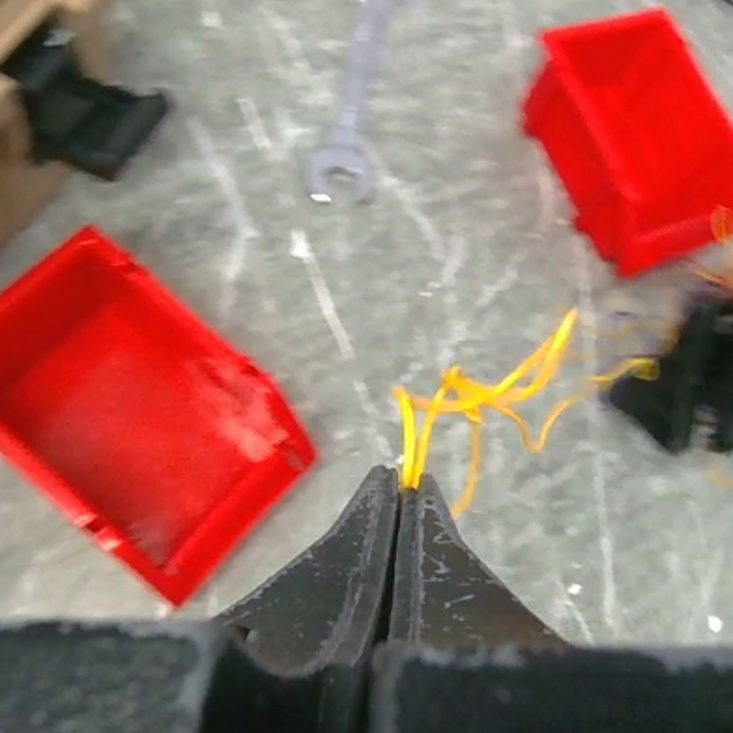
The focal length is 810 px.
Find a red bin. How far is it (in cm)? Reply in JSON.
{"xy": [627, 118], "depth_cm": 67.4}
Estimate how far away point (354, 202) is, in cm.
58.2
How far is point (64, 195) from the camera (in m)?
0.53
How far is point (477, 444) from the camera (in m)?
0.55
